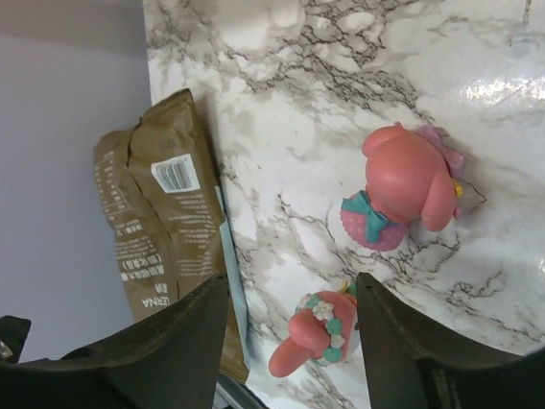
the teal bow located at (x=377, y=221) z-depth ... 19.0 centimeters.
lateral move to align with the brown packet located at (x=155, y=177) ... Left by 13.6 centimeters.
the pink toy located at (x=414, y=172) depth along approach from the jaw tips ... 4.6 centimeters.
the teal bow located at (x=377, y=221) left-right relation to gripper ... Right.
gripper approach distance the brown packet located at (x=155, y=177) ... 19.1 centimeters.
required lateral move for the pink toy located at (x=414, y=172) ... Right.
